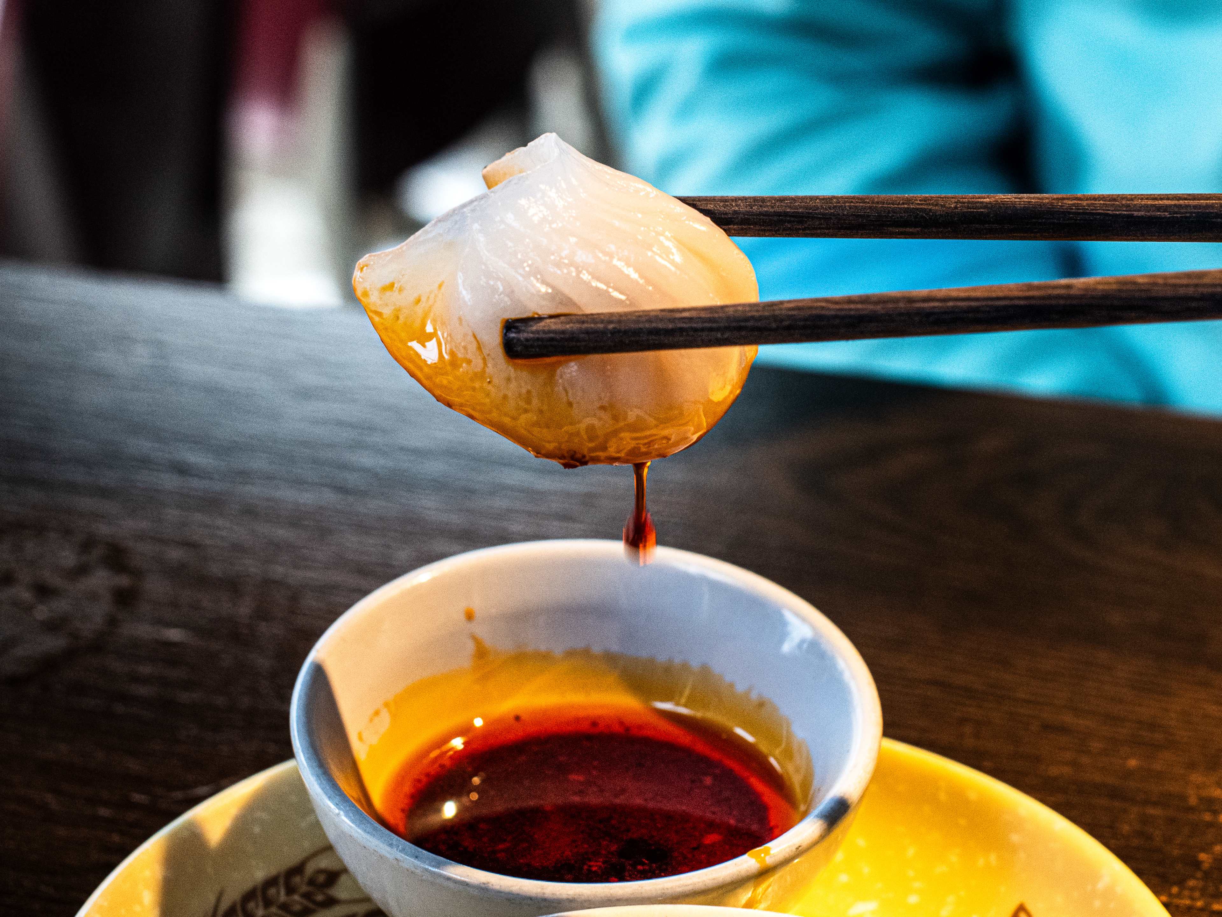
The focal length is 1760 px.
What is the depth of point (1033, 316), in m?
0.201
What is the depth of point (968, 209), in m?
0.228
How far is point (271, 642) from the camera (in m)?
0.303
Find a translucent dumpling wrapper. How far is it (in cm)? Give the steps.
Position in the image: (562, 269)
Opposite edges: (364, 258), (753, 357)
Apparent size = √((753 − 364)² + (357 − 258)²) = 401 px
Actual size ≈ 5.2 cm
Distance = focal length × actual size / apparent size = 1760 × 5.2 / 401 = 22.8 cm
